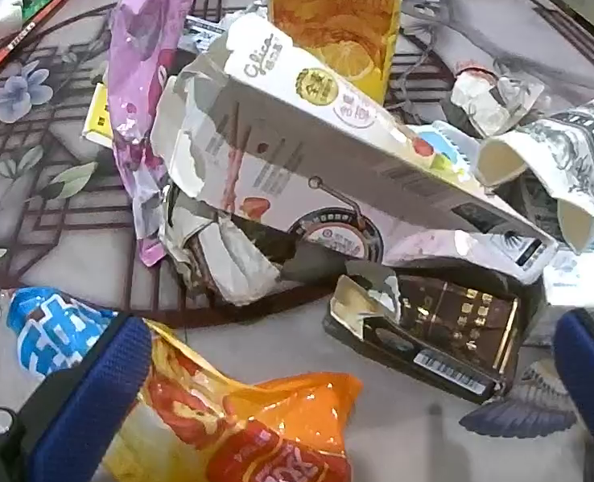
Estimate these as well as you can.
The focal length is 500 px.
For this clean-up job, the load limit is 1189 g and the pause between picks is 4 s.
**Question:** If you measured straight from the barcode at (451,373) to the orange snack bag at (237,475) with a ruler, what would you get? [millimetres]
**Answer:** Approx. 102 mm

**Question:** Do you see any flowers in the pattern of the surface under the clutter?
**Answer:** Yes, the surface has a floral pattern.

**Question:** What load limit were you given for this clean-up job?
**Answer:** 1189 g

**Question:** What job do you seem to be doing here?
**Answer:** I seem to be clearing up or sorting discarded packaging.

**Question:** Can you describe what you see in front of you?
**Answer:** I see a patterned surface with flowers and dark lines, littered with empty-looking packaging. There are torn cardboard boxes, crumpled wrappers and shiny plastic bags in several colours. Two blue-padded gripper fingers show at the lower edges of my view.

